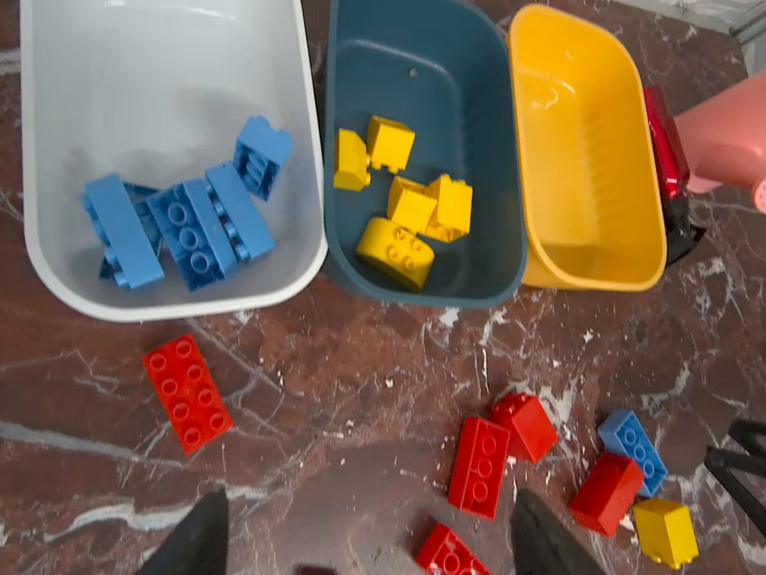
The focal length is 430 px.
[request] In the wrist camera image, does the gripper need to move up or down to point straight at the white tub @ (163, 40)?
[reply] Up.
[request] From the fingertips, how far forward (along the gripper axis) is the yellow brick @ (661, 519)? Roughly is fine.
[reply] 0.18 metres.
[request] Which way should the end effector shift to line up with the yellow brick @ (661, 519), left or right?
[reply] Right.
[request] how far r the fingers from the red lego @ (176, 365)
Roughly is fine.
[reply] 0.22 metres.
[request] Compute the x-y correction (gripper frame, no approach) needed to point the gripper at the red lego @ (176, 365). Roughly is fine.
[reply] Left: 0.12 metres, down: 0.09 metres.
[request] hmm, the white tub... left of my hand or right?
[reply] Left.
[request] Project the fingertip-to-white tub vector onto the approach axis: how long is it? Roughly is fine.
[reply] 0.31 metres.
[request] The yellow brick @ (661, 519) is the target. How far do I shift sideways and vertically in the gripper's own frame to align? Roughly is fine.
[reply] Right: 0.26 metres, down: 0.27 metres.
